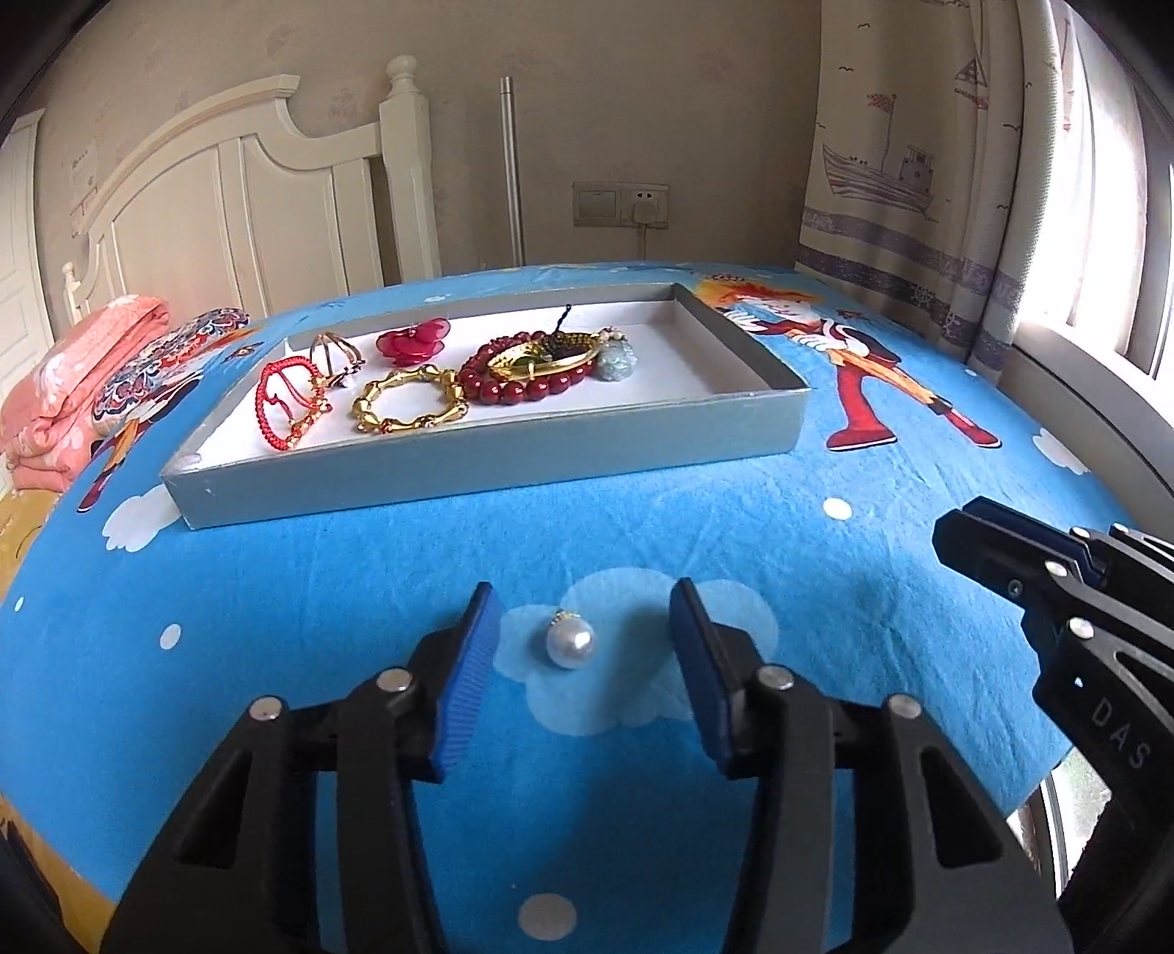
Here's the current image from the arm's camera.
the grey shallow tray at <470, 470> camera depth - 163 mm
farther of the pearl earring at <569, 643> and the white headboard at <243, 205> - The white headboard
the pearl earring at <569, 643> grip opening - 13 mm
3D distance between the grey shallow tray at <470, 470> and the white headboard at <243, 205> - 1023 mm
proximity winner the jade pendant at <615, 359> vs the curtain at <903, 169> - The jade pendant
